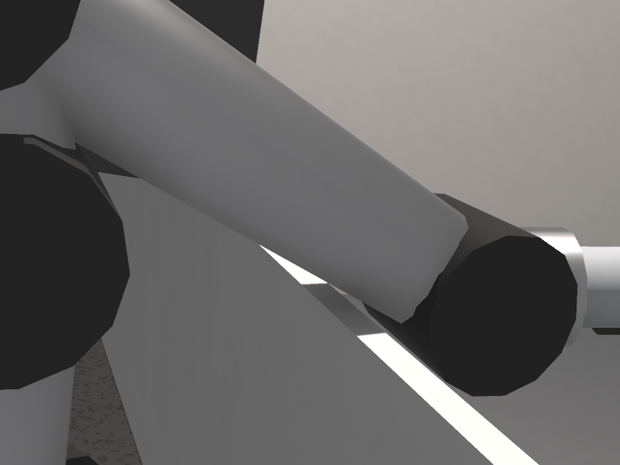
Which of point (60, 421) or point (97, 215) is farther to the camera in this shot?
point (60, 421)

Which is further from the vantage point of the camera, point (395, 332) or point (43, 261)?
point (395, 332)

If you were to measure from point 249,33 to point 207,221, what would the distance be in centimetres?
16.6

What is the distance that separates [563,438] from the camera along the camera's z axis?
2.79 metres

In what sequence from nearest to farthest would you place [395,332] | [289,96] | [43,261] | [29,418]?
1. [43,261]
2. [29,418]
3. [289,96]
4. [395,332]

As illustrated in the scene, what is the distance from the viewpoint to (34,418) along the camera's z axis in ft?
1.16

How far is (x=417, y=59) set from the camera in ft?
12.40

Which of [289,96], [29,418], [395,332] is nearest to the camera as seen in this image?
[29,418]

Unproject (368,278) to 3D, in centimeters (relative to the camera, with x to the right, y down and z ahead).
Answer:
(3.2, 2.6, 44.2)

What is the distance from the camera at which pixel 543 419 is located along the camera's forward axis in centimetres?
292.1

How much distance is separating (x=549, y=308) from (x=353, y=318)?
0.12 m

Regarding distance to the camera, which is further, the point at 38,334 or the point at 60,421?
the point at 60,421

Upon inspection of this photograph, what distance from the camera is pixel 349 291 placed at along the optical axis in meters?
0.46

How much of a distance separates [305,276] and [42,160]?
0.24 metres

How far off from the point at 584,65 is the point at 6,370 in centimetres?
400.0

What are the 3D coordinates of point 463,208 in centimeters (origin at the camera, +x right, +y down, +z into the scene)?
(10.0, -1.5, 51.8)

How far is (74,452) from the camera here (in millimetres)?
438

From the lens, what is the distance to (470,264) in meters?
0.45

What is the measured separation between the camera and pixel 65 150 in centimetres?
33.3

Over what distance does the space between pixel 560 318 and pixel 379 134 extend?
133.89 inches

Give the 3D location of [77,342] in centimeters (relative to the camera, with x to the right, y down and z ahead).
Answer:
(-9.5, 4.5, 32.7)

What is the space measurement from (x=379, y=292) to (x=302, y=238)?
6.7cm

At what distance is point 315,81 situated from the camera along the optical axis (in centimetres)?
372.3
